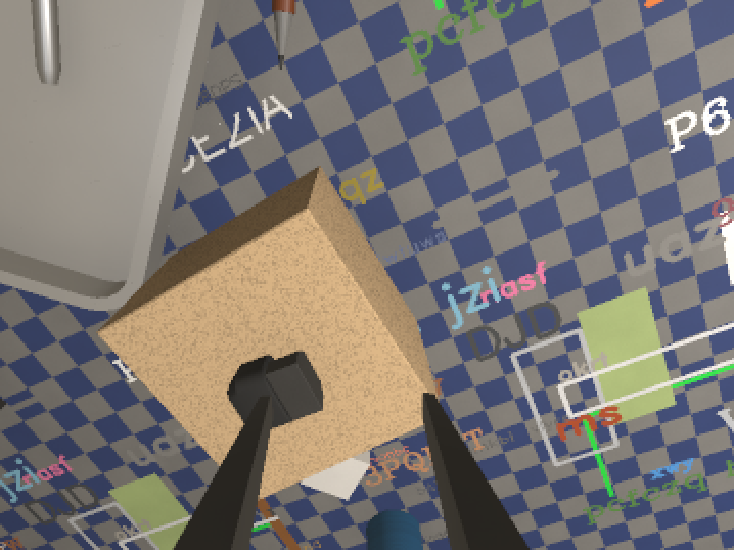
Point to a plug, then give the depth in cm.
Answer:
[281,381], 17.3 cm

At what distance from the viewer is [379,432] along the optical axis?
205mm

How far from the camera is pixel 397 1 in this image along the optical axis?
0.21 meters

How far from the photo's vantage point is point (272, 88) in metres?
0.22

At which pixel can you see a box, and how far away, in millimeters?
[279,317], 179 millimeters

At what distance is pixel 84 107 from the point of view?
0.22 metres

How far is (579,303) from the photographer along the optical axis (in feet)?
0.92

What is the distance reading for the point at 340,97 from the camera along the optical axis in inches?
8.87
